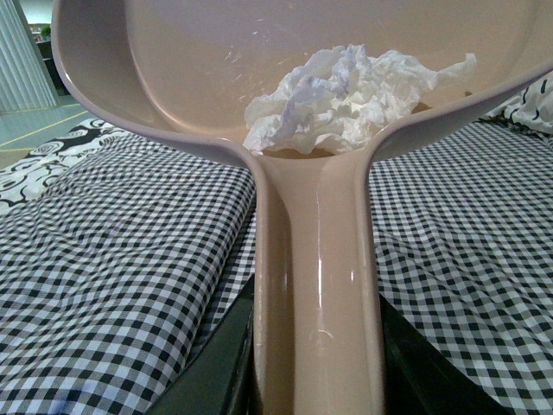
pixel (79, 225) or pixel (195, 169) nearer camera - pixel (79, 225)
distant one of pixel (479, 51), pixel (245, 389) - pixel (479, 51)
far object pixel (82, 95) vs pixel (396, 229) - pixel (396, 229)
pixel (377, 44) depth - 162 mm
